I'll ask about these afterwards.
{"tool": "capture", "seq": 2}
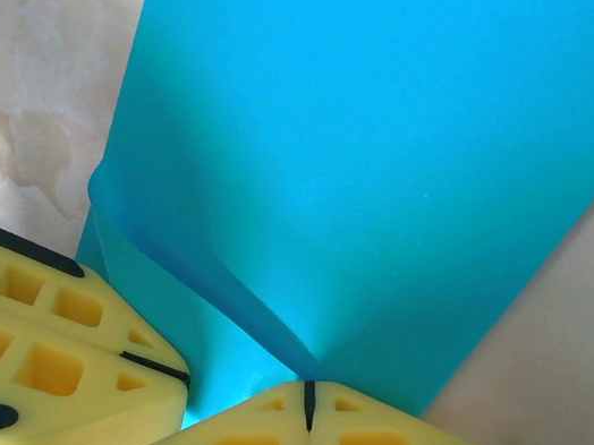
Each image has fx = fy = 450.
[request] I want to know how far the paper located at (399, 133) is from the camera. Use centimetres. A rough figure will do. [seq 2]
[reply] Approximately 8 cm.
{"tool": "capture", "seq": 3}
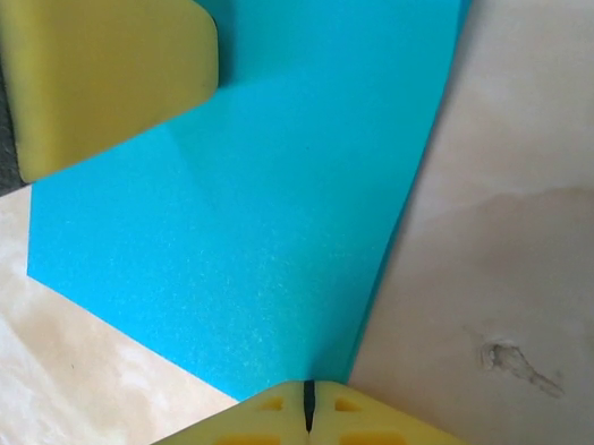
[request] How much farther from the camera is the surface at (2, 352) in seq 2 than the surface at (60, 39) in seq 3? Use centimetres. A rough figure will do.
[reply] 2 cm.
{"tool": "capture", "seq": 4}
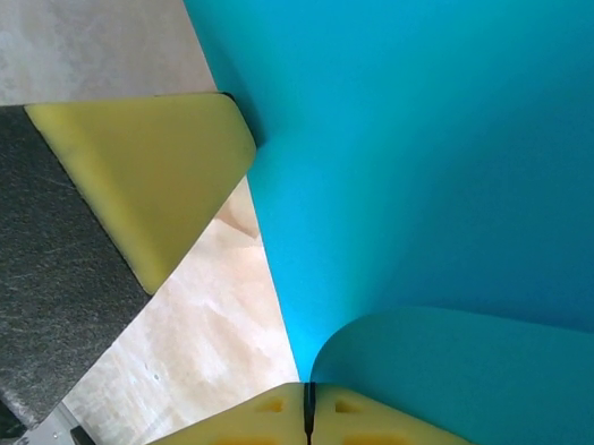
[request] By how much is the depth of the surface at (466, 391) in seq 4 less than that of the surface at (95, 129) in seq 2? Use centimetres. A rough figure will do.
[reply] 5 cm.
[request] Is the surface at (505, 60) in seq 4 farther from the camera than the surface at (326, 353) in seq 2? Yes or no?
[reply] No.
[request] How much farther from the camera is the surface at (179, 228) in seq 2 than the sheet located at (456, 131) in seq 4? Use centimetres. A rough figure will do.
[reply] 4 cm.
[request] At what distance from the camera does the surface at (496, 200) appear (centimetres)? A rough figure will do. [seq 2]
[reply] Approximately 7 cm.
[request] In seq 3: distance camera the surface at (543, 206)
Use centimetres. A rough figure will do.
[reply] Approximately 7 cm.
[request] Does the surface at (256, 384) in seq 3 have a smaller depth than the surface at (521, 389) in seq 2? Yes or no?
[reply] No.
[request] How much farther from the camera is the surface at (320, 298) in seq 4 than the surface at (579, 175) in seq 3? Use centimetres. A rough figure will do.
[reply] 4 cm.
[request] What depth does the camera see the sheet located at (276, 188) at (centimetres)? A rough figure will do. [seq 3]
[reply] Approximately 9 cm.
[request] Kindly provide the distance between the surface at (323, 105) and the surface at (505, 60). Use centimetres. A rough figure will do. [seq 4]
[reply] Approximately 3 cm.
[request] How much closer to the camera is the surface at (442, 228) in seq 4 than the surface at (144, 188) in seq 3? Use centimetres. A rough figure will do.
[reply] 3 cm.
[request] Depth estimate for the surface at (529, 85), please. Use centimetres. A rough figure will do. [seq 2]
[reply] Approximately 7 cm.
